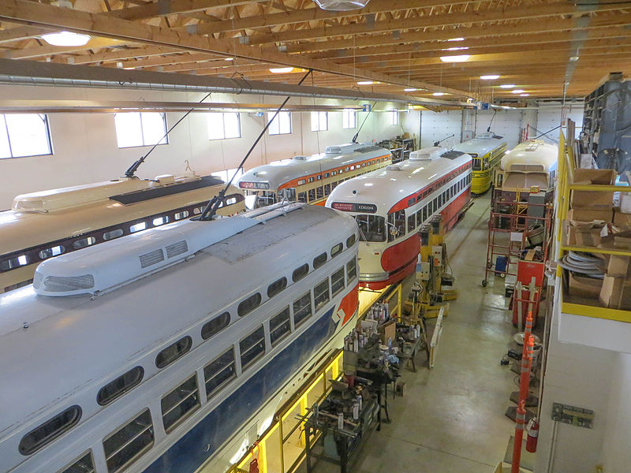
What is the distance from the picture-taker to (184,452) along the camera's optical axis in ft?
14.8

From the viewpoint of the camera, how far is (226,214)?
44.2 feet

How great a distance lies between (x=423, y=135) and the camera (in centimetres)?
4200

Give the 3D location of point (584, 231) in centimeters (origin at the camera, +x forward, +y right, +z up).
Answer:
(388, 231, 4)

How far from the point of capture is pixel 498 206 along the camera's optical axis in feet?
53.5

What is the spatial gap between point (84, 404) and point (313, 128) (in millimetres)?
27677

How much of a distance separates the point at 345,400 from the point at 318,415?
2.06 ft

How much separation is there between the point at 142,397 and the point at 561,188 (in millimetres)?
5781

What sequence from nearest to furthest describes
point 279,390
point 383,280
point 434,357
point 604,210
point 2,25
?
point 604,210
point 279,390
point 2,25
point 434,357
point 383,280

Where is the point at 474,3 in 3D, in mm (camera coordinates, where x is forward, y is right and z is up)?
(6996, 2463, 3612)

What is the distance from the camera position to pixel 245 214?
7691mm

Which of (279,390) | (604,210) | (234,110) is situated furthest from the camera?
(234,110)

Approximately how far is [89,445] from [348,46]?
25.0 feet

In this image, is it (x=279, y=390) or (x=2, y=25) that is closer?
(x=279, y=390)

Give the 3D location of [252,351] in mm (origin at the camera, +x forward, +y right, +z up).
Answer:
(5547, -771, -1410)

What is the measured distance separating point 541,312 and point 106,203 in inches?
433

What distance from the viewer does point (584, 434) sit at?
5844 millimetres

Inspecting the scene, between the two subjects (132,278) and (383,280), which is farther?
(383,280)

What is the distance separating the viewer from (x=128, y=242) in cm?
543

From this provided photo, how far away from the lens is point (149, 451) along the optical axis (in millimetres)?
4074

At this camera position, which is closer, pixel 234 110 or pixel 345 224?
pixel 345 224

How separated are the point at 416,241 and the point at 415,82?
6.62 metres

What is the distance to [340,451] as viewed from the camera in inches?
254
